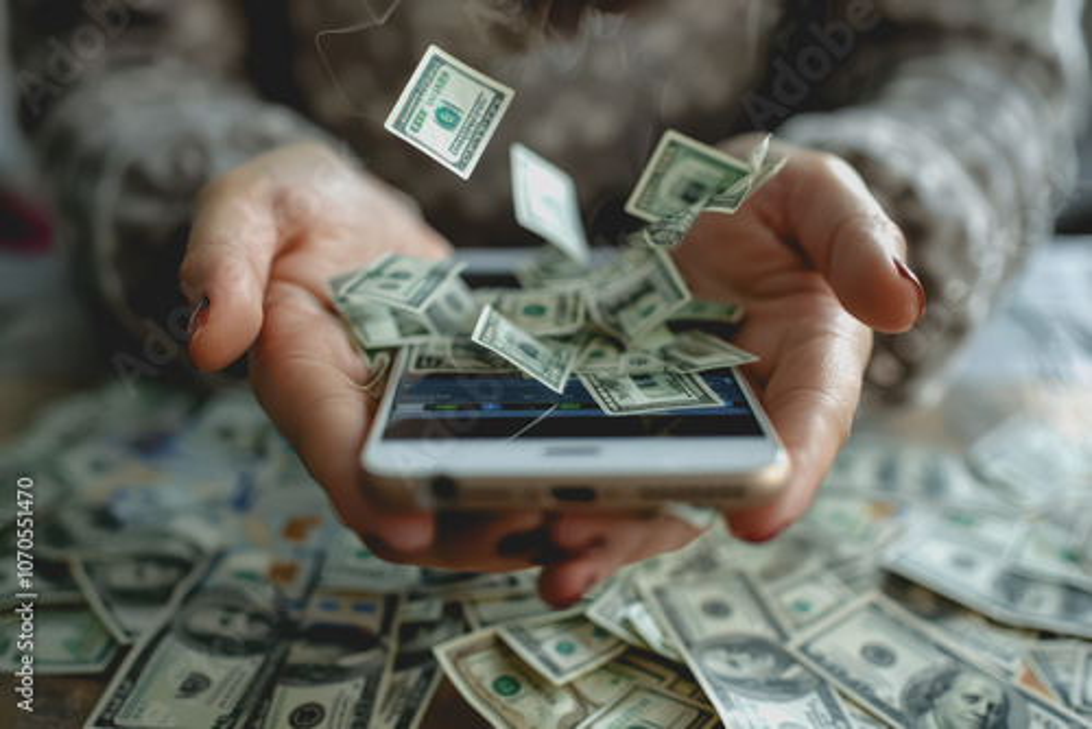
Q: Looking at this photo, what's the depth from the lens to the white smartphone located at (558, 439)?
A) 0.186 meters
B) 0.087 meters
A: A)
